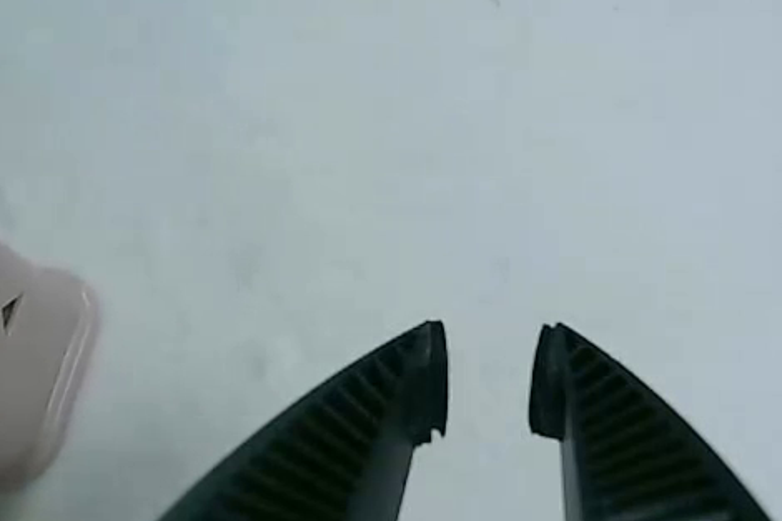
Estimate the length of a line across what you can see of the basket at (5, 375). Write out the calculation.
True size ≈ 7.1 cm
Edges: (23, 258), (23, 481)
Size in pixels = 481 − 258 = 223 px
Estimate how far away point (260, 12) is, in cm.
31.0
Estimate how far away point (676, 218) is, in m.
0.295
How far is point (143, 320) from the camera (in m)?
0.264
